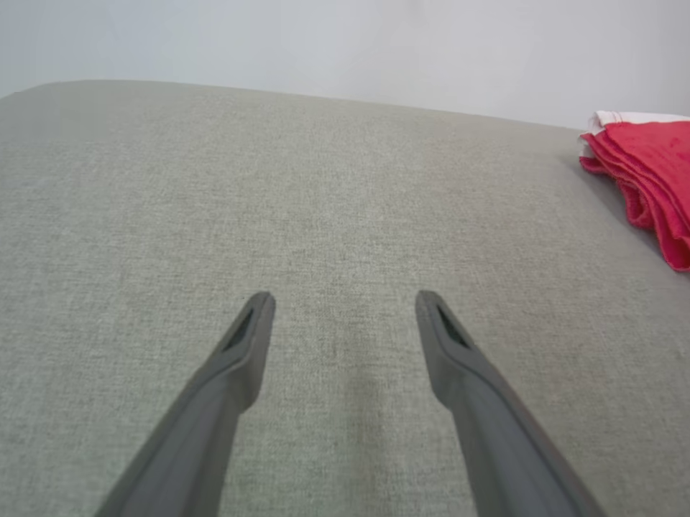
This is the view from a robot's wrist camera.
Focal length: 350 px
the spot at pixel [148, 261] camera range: 167 millimeters
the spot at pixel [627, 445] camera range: 138 millimeters
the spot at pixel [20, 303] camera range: 145 millimeters
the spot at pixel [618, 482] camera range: 128 millimeters
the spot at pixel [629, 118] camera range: 269 millimeters
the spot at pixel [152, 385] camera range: 128 millimeters
